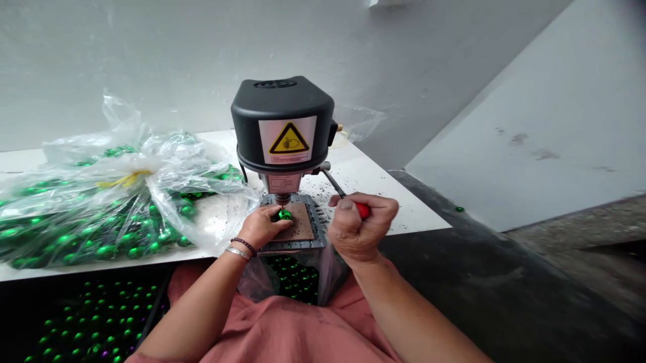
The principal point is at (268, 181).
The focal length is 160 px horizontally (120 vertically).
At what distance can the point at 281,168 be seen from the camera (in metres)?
0.14

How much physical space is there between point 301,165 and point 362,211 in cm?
10.0

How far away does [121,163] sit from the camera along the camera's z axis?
1.067ft

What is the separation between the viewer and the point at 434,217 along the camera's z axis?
14.87 inches

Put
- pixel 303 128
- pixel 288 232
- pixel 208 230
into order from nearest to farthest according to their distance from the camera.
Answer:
pixel 303 128 < pixel 288 232 < pixel 208 230

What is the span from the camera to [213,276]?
0.724ft

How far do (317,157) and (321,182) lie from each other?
36.9cm

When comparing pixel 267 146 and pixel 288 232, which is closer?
pixel 267 146

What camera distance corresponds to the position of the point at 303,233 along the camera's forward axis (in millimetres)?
328

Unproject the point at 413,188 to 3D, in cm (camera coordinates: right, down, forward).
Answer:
(119.0, 7.6, 129.6)

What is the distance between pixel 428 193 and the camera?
4.074 ft

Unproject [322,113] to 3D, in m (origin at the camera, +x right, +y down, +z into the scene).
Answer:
(0.040, -0.068, 0.118)

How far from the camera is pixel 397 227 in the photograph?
36.1 centimetres

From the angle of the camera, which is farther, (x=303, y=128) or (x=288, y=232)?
(x=288, y=232)

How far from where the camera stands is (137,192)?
0.37 meters

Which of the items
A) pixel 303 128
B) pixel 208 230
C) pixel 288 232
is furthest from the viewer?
pixel 208 230

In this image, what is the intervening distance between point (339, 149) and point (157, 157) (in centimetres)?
60.7

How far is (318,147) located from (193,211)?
1.301 feet

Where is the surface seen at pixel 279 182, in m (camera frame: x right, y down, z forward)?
(0.013, 0.001, 0.196)

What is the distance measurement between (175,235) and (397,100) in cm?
122.7

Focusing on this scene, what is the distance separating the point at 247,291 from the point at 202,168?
393 mm

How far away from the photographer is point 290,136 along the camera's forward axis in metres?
0.11
